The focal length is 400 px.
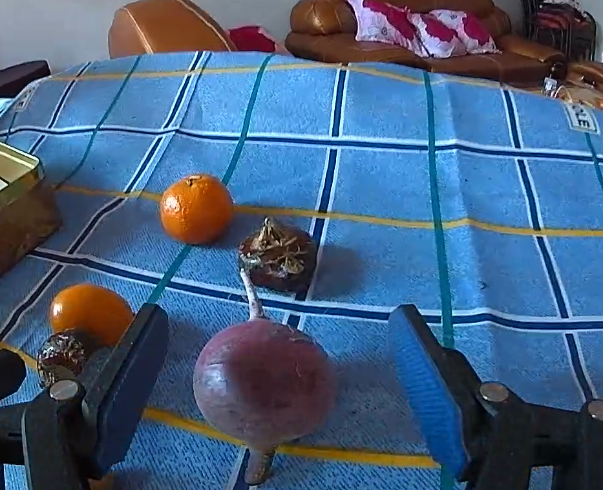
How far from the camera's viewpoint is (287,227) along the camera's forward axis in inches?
8.56

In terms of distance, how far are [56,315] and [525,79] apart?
3010 mm

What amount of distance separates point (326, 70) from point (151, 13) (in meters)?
1.190

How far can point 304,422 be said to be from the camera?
5.02 inches

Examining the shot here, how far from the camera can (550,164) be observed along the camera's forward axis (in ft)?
0.897

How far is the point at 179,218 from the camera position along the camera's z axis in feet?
0.755

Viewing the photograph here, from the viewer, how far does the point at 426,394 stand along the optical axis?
8.9 cm

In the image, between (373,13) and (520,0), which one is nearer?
(373,13)

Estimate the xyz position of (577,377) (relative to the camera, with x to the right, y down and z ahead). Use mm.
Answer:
(141, 71, 159)

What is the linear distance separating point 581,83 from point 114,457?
3.327 meters

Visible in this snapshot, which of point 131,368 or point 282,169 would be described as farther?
point 282,169

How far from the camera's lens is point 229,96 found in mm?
341

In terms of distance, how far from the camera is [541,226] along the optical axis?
0.244 m

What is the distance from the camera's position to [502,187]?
26.9 cm

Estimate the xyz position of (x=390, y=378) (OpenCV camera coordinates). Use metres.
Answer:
(0.041, 0.061, 0.171)

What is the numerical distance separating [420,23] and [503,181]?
2.391 meters

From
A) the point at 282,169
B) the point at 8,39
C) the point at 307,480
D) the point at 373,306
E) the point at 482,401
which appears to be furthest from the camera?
the point at 8,39

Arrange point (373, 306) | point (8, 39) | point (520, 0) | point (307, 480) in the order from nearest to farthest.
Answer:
point (307, 480) → point (373, 306) → point (8, 39) → point (520, 0)

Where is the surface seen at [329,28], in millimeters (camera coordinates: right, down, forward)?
(188, -1322, 2185)

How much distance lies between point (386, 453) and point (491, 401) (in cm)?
8.2

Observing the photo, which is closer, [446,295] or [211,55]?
[446,295]

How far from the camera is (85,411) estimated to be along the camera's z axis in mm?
70

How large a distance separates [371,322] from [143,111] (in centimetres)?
29.8
